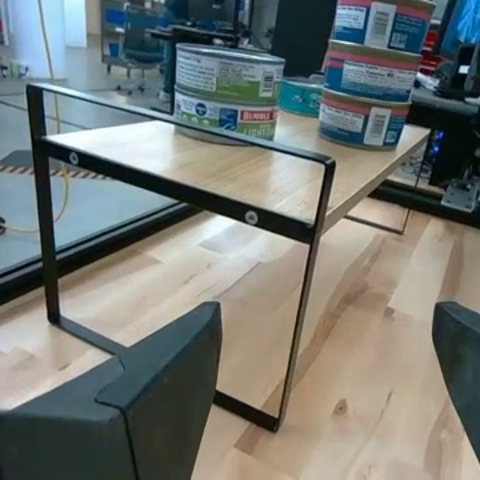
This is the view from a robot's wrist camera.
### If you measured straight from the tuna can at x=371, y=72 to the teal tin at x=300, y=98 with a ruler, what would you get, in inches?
~6.4 in

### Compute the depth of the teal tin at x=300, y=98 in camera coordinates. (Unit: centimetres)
About 50.4 cm from the camera.

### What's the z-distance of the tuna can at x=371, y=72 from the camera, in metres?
Maybe 0.355 m.

